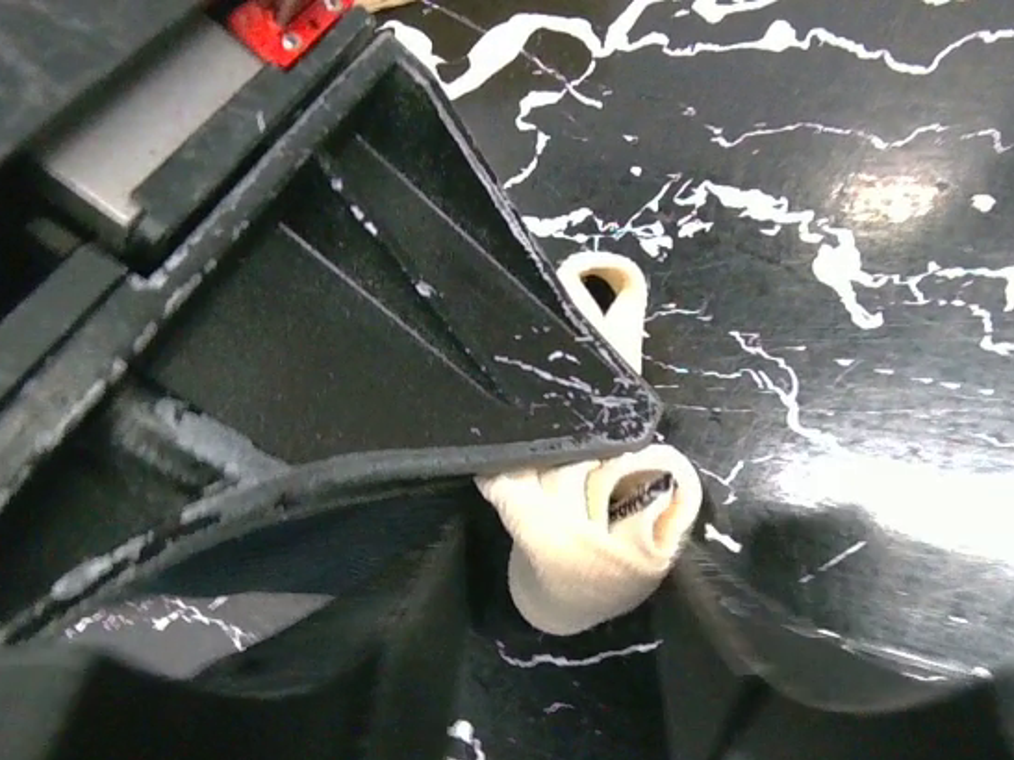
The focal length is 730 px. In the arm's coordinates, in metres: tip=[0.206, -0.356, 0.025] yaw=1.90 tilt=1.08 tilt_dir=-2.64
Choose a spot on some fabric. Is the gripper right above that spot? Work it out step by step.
Fabric: at (595, 527)
Going straight down, the gripper lands at: (566, 545)
Offset right in the picture ~ 0.013 m
Offset up in the picture ~ 0.002 m
Picture right, in the arm's axes = (cos(yaw), sin(yaw)) = (cos(1.90), sin(1.90)) = (-0.323, 0.946)
Picture up, in the arm's axes = (-sin(yaw), cos(yaw)) = (-0.946, -0.323)
Move = offset right * picture right + offset up * picture up = 0.013 * (-0.323, 0.946) + 0.002 * (-0.946, -0.323) = (-0.006, 0.012) m
New position = tip + move = (0.206, -0.356) + (-0.006, 0.012) = (0.200, -0.344) m
Distance to move = sqrt((-0.006)**2 + 0.012**2) = 0.013 m
Lined up (within 0.02 m)? 0.013 < 0.02, so yes
